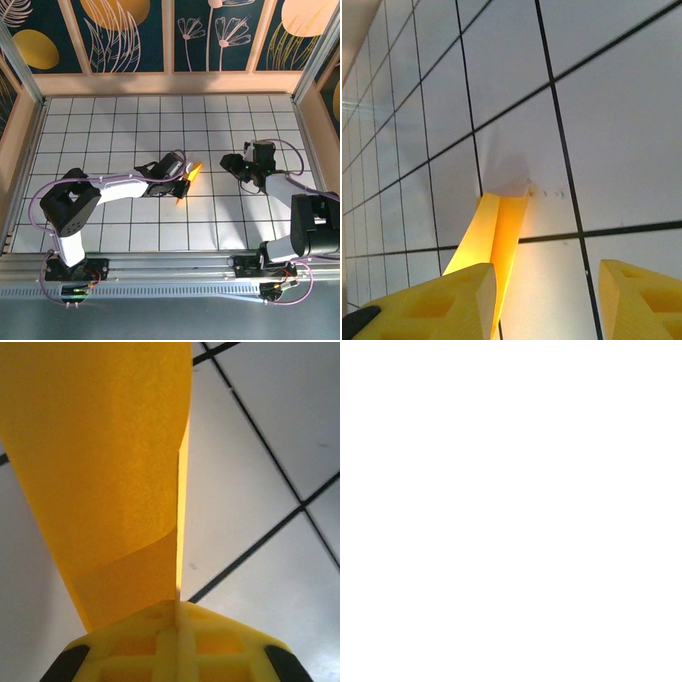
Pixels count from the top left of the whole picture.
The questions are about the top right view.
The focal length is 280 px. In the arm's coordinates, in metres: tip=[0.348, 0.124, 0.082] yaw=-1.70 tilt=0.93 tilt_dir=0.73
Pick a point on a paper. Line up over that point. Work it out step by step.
Paper: pixel (498, 227)
Spot straight below the gripper: (642, 247)
Gap right in the image ≈ -0.102 m
Gap up in the image ≈ 0.005 m
Image right, in the arm's axes = (cos(yaw), sin(yaw)) = (cos(-1.70), sin(-1.70)) = (-0.129, -0.992)
Image up, in the arm's axes = (-sin(yaw), cos(yaw)) = (0.992, -0.129)
Move = gap right · image right + gap up · image up = -0.102 · (-0.129, -0.992) + 0.005 · (0.992, -0.129) = (0.018, 0.101) m
Goal = tip + move = (0.348, 0.124) + (0.018, 0.101) = (0.366, 0.225) m
Length of the move = √(0.018² + 0.101²) = 0.103 m
Already lined up (within 0.02 m)? 0.103 ≥ 0.02, so no
